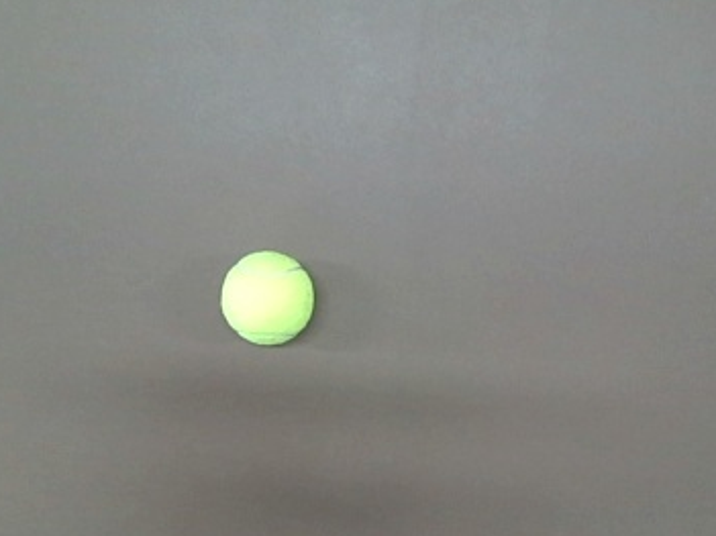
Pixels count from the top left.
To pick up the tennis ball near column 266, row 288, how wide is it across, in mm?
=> Approx. 64 millimeters.
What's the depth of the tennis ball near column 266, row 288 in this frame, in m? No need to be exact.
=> Approx. 0.54 meters.
